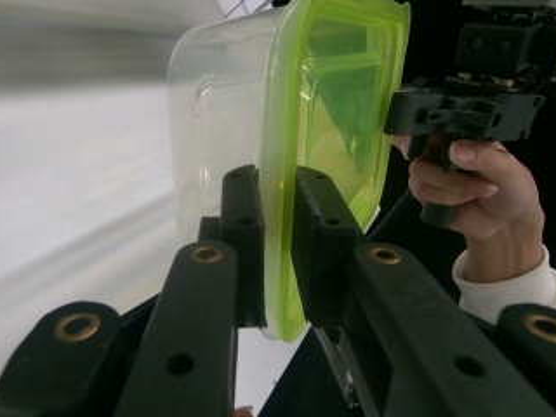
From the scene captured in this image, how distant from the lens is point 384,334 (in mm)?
63

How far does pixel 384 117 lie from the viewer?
0.225 metres

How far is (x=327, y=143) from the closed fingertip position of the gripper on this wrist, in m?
0.099

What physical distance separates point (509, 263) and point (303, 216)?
0.324 metres

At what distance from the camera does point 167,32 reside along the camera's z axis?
33.1 centimetres

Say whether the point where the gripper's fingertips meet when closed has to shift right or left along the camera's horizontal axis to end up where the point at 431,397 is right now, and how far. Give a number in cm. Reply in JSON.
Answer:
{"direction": "right", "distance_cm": 1.8}

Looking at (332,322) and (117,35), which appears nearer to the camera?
(332,322)

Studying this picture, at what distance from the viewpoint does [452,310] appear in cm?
6.3

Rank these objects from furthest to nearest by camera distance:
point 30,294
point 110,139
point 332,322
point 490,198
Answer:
point 490,198
point 110,139
point 30,294
point 332,322

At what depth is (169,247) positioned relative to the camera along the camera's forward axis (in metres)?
0.245

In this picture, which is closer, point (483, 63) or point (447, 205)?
point (483, 63)

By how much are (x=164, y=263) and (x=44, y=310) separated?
7.9cm

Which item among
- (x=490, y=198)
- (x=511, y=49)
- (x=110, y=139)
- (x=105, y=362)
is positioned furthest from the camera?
(x=490, y=198)

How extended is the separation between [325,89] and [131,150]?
0.459 feet

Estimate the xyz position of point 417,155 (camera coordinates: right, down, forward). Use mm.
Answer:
(113, -43, 317)

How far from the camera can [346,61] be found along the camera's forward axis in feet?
0.608

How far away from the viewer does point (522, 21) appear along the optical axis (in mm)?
276

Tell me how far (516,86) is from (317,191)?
253 millimetres

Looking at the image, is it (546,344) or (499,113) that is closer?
(546,344)

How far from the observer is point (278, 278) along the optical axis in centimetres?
11.7

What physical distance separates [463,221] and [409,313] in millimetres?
305

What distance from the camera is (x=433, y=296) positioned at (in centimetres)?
6.7

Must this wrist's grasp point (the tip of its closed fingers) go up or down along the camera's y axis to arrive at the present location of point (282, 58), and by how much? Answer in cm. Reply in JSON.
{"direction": "up", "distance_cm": 4.2}

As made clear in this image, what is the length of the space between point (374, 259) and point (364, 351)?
0.019m

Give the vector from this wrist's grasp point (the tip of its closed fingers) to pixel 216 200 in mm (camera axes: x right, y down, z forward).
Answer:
(-28, -5, 52)

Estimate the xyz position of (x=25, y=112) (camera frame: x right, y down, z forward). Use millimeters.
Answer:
(-138, -53, 195)

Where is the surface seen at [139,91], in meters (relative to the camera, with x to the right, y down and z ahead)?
(-0.105, -0.089, 0.278)
